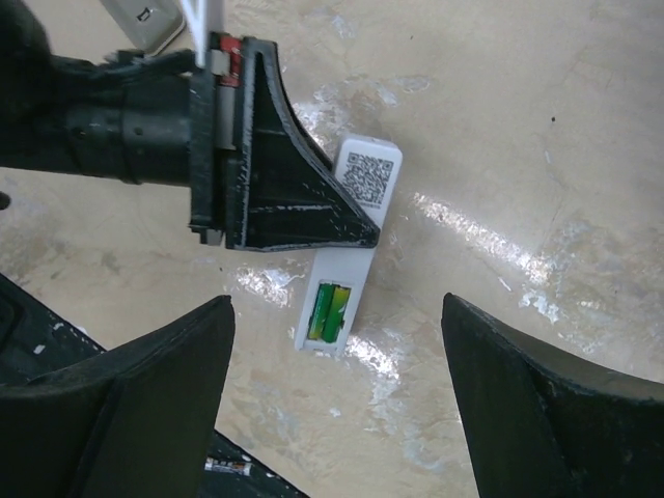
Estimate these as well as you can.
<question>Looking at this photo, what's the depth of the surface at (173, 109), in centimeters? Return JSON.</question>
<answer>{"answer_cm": 18.5}</answer>
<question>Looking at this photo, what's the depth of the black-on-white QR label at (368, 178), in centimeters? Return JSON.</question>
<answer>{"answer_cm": 23.8}</answer>
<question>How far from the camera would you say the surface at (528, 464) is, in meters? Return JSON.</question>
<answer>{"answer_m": 0.080}</answer>
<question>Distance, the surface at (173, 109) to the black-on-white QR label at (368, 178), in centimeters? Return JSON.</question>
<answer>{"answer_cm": 10.9}</answer>
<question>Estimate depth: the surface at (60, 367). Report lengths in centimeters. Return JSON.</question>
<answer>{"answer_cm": 36.9}</answer>
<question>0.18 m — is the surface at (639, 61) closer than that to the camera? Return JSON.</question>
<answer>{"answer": false}</answer>
